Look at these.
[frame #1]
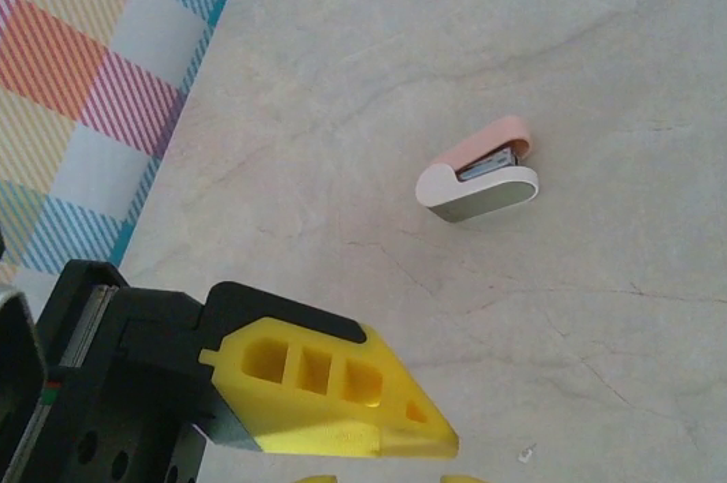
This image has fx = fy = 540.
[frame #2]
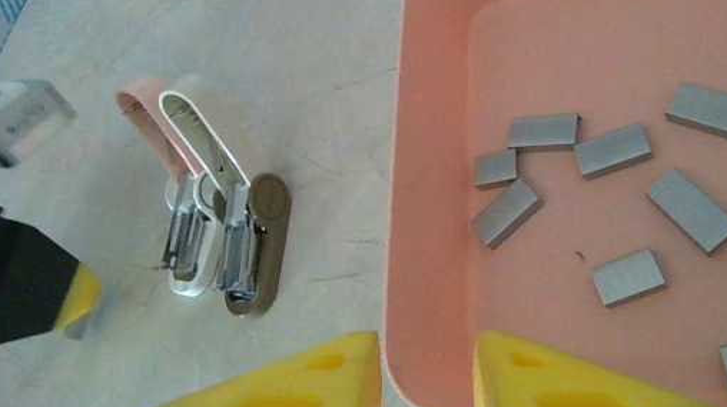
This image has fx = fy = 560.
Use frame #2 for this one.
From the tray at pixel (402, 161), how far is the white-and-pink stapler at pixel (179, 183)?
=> 158 mm
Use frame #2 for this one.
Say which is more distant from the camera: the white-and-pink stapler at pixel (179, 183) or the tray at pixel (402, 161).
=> The white-and-pink stapler
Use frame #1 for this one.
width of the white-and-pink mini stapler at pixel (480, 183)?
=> 42 mm
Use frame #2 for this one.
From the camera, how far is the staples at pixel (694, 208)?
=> 171 mm
